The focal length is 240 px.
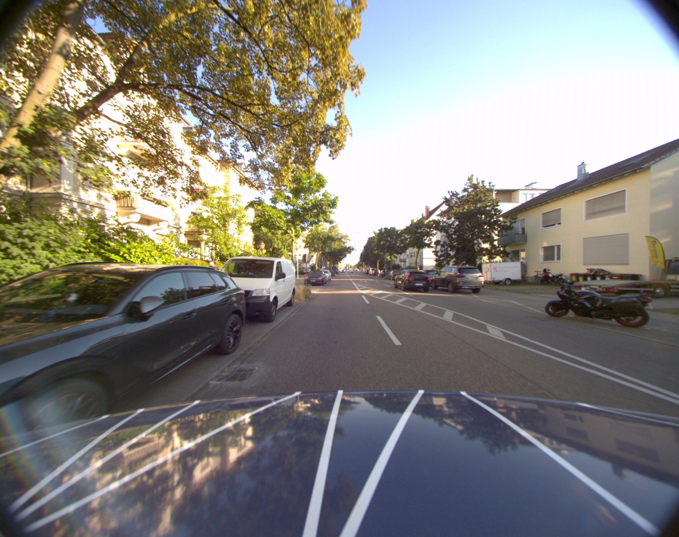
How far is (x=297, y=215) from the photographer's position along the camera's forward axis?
11.1 m

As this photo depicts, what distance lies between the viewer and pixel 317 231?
28640mm

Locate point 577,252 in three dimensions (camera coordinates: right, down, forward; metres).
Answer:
(18.88, -1.51, 19.02)

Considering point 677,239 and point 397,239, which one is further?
point 397,239

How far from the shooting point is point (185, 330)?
308 centimetres

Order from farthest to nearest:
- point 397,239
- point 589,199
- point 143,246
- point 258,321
point 397,239, point 589,199, point 143,246, point 258,321

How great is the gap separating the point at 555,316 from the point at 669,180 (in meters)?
16.1

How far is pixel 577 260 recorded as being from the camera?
19.0 meters

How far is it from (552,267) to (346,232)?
1470 inches

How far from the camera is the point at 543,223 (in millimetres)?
22441

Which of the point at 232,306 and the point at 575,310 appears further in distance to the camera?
the point at 575,310

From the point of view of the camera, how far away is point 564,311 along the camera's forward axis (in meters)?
7.60

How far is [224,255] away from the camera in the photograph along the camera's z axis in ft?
52.6

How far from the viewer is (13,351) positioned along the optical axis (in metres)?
1.78

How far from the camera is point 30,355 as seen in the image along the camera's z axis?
179 cm

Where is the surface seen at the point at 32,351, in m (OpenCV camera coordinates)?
(-2.41, 0.62, 1.87)

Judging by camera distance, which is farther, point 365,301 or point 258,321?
point 365,301

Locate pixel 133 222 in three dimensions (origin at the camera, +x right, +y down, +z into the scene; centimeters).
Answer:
(-1178, -274, 1354)

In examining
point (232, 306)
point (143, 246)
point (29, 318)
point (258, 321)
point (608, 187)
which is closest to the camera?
point (29, 318)

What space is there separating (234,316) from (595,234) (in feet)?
81.8

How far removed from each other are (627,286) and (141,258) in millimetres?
21682

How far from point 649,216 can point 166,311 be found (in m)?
24.4

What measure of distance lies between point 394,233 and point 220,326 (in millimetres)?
35412
